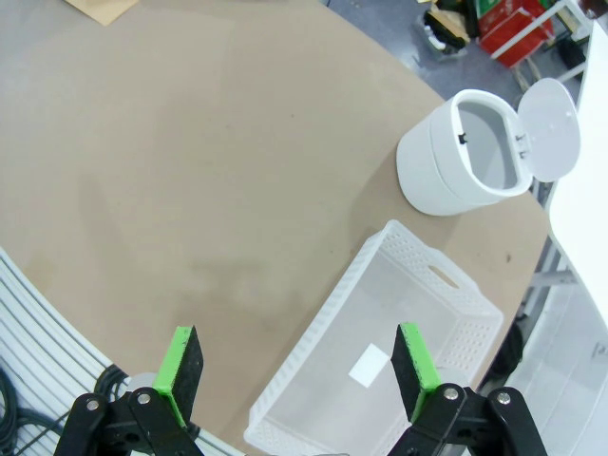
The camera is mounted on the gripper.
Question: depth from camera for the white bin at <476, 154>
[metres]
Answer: 0.439

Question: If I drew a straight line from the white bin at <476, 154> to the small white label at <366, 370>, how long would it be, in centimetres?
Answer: 33.2

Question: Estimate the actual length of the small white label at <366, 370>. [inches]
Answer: 2.0

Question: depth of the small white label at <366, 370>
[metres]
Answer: 0.423

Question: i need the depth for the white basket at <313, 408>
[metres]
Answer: 0.402

